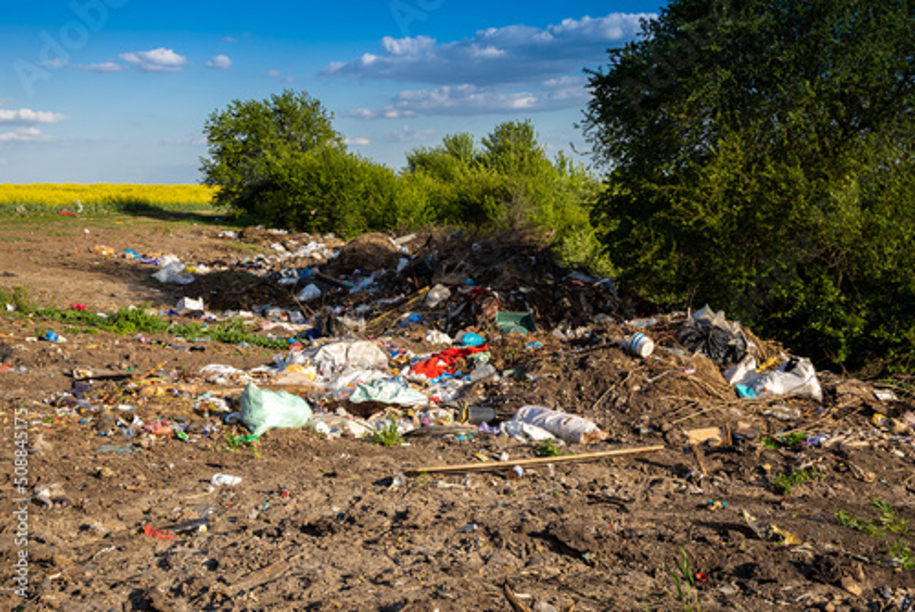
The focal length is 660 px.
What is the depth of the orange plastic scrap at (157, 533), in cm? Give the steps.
Opposite edges: (143, 527), (174, 537)
Real span ~ 18.1 cm
Span in the image = sqrt((174 - 143)**2 + (537 - 527)**2) = 33 px
Depth = focal length * real span / span in the image = 660 * 18.1 / 33 = 362.0 cm
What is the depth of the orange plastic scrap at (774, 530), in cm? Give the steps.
Opposite edges: (742, 514), (800, 544)
Real span ~ 36.1 cm
Span in the image = sqrt((800 - 742)**2 + (544 - 514)**2) = 65 px
Depth = focal length * real span / span in the image = 660 * 36.1 / 65 = 366.6 cm
